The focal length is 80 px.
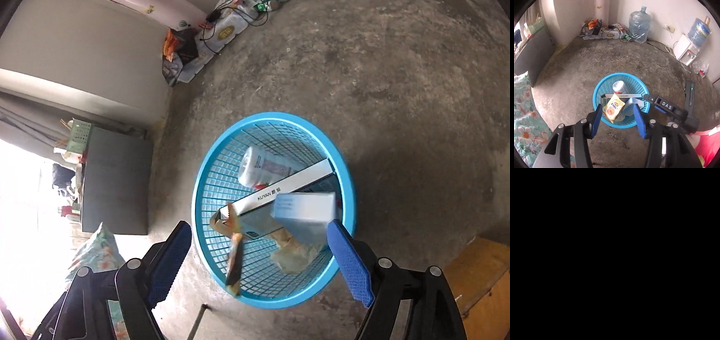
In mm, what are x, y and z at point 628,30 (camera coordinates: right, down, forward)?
(145, -685, 785)

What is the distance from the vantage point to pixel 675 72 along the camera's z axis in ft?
2.314

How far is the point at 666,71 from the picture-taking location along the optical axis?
2.260ft

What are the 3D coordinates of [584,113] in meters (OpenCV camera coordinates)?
(-0.217, 0.179, 0.475)

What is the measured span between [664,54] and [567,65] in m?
1.105

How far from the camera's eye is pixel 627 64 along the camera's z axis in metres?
0.670

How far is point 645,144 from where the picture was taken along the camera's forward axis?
0.415 meters

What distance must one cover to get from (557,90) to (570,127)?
0.614 meters

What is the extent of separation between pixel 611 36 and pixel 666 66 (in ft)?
2.322

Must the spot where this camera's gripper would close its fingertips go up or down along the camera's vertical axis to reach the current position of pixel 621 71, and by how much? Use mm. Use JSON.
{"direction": "up", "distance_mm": 156}

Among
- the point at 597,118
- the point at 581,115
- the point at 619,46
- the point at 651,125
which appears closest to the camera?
the point at 651,125

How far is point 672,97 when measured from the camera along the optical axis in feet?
1.899

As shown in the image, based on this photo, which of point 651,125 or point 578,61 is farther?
point 578,61

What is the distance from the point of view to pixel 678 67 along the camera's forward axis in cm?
74.5

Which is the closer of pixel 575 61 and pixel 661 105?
pixel 661 105

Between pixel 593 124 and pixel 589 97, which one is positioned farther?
pixel 589 97

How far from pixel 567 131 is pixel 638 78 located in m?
0.612

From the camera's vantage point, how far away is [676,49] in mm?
787

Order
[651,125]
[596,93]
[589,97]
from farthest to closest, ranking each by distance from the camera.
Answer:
[589,97] → [596,93] → [651,125]

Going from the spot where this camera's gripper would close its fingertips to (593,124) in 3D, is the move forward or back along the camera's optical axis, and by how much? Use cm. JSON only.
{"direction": "back", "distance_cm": 4.6}

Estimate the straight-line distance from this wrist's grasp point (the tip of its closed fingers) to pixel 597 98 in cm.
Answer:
23.7

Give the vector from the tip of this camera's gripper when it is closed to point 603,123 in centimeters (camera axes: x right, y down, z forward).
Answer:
(-8.8, 19.5, 33.3)

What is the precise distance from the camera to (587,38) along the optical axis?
0.757 meters

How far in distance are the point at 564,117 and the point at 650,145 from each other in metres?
0.584

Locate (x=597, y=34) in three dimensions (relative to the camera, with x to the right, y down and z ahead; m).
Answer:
(-0.208, -0.572, 0.704)

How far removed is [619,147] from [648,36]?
1.290 meters

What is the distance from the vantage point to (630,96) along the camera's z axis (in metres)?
0.358
